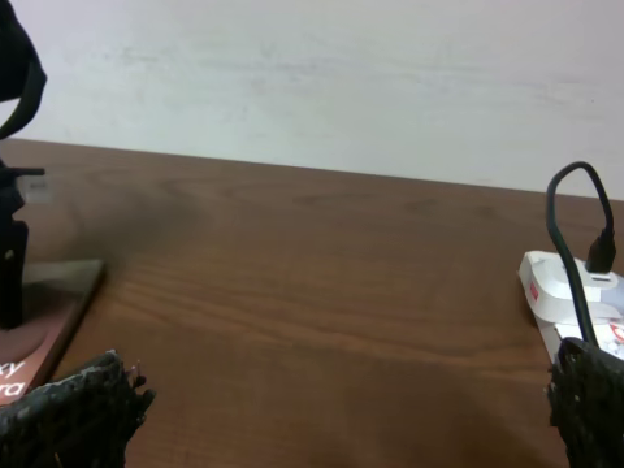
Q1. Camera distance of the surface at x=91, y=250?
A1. Maybe 43.5 cm.

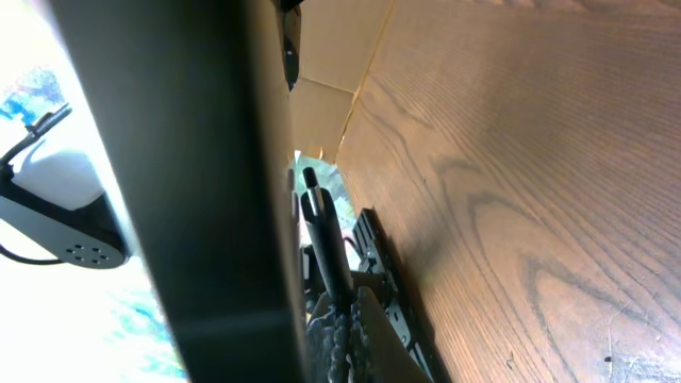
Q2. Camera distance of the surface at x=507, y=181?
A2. Maybe 36.4 cm.

